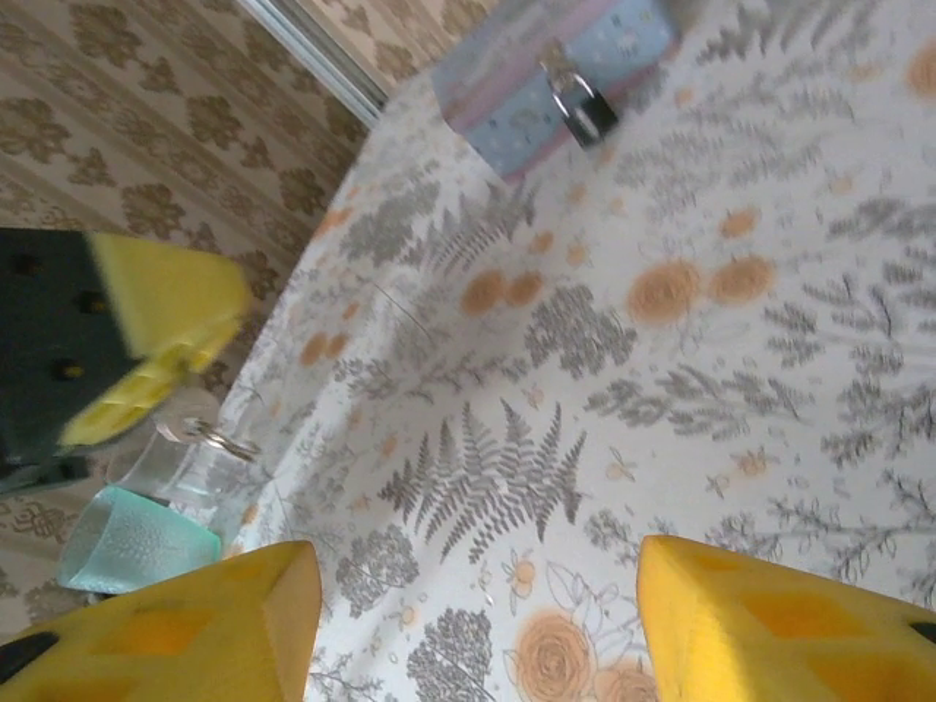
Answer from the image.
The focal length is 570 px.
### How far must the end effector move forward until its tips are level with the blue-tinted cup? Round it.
10 inches

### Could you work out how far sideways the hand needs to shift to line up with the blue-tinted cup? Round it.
10 inches to the left

